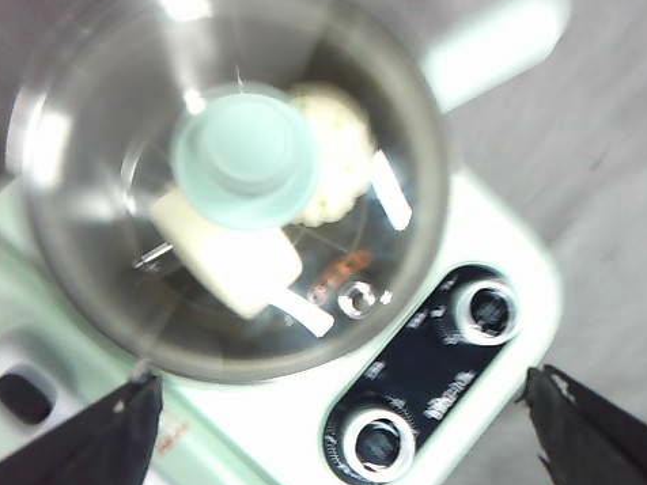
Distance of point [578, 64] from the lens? About 409 millimetres.
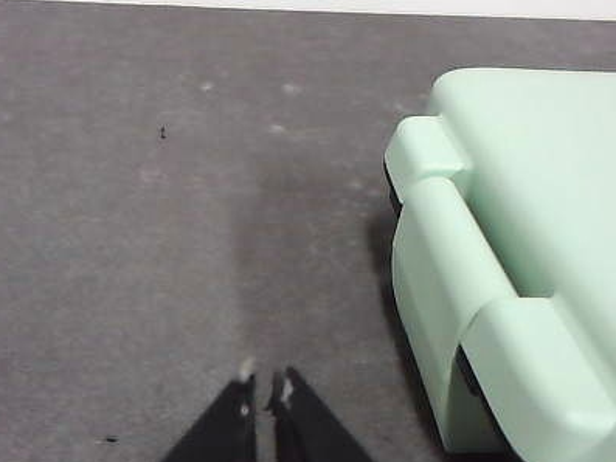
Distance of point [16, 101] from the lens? About 466 millimetres.
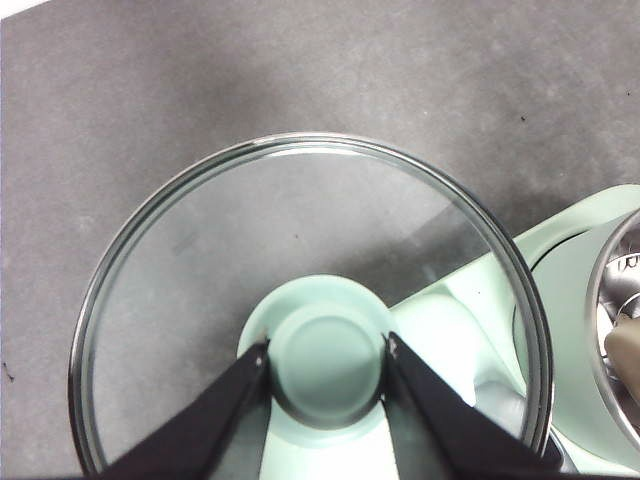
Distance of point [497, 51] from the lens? About 413 millimetres.
